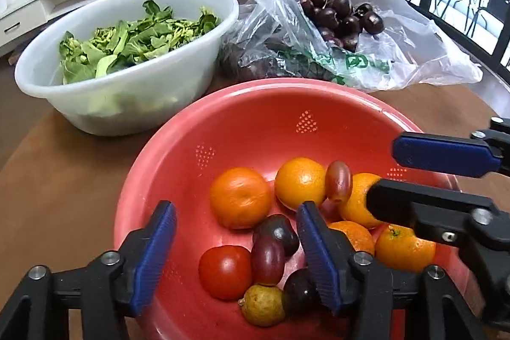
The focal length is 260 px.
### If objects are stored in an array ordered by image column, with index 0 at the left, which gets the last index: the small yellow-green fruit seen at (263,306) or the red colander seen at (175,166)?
the small yellow-green fruit

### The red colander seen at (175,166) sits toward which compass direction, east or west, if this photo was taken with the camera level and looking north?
west

